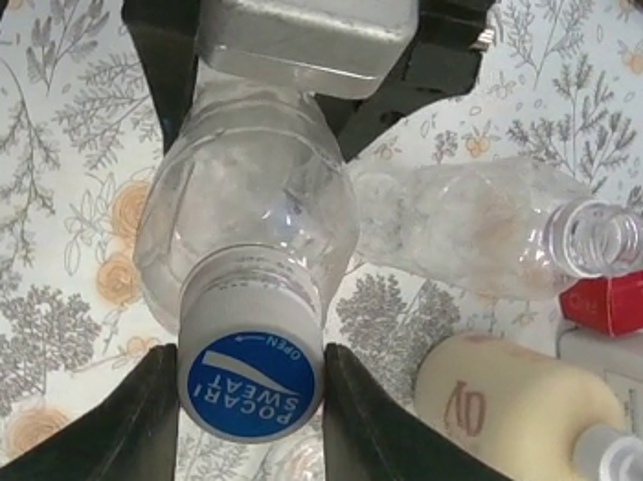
Q: Is the gap between the camera and the spot at pixel 120,351 smaller than 20 cm? Yes or no?
A: No
Q: Is it the spot at pixel 203,98 or the spot at pixel 331,2 that's closer to the camera?
A: spot at pixel 331,2
Q: How far is the spot at pixel 120,351 to the spot at pixel 4,421 in centimeters?
A: 7.7
Q: Which one is farther, camera-wise: the spot at pixel 495,129 or the spot at pixel 474,443?
A: spot at pixel 495,129
